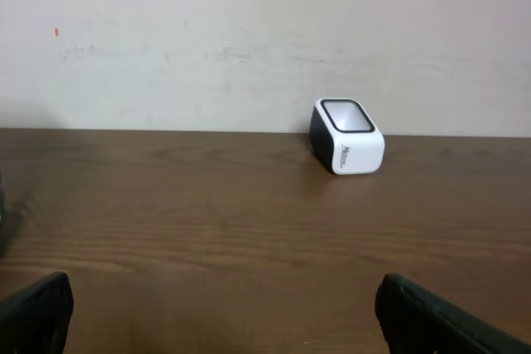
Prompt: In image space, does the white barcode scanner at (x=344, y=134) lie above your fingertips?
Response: Yes.

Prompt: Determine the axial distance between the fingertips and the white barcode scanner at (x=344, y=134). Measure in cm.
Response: Approximately 39.3 cm.

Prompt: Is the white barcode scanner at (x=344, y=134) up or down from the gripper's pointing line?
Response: Down.

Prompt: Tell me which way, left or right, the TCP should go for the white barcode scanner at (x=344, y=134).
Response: Right.

